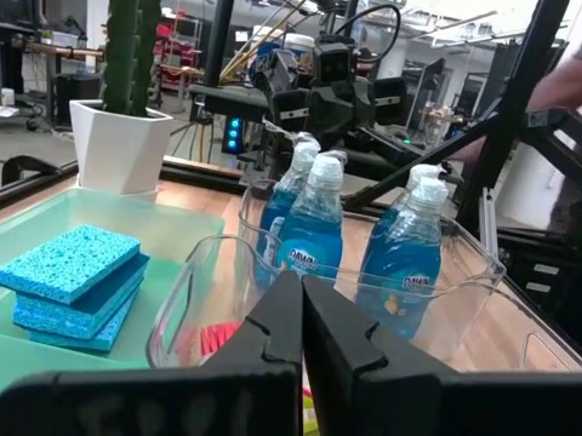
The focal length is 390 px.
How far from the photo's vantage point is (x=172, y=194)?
2.306 ft

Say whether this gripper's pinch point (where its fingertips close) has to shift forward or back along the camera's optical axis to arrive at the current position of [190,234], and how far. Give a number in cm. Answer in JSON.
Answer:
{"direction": "forward", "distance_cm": 35.2}

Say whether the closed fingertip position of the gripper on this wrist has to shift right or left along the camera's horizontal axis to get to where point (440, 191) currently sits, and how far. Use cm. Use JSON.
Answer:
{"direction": "right", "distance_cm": 13.3}

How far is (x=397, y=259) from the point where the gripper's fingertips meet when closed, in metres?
0.285

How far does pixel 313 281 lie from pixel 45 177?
25.84 inches

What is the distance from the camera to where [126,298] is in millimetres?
334

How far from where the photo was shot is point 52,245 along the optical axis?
31.3 centimetres

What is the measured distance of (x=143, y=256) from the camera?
0.368 m

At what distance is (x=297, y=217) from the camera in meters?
0.375

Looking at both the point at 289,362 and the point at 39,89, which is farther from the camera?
the point at 39,89

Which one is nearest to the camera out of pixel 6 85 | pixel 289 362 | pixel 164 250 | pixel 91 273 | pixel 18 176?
pixel 289 362

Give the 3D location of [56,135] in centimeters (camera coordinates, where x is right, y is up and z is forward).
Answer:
(-209.3, 74.0, 337.0)

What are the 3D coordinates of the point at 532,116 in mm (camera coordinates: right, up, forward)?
(437, 183, 734)

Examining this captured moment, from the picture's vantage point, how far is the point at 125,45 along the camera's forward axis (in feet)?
1.717

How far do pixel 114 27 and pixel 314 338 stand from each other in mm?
570

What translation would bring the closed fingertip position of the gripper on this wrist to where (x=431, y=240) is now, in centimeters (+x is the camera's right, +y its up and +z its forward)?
(12.6, -0.1, 26.4)

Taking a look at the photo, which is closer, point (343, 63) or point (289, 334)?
point (289, 334)

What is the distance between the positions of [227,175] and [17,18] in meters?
4.117

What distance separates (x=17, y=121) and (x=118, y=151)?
386.7cm

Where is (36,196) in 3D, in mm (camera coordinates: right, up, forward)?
(-384, 32, 569)

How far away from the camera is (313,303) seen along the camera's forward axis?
8.5cm

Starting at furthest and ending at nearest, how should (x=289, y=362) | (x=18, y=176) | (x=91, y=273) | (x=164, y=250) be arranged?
(x=18, y=176) > (x=164, y=250) > (x=91, y=273) > (x=289, y=362)

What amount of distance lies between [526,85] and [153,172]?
617mm

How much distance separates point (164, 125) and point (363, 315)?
57.0cm

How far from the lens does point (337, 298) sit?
87mm

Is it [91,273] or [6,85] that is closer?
[91,273]

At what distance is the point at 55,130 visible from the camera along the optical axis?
3459 mm
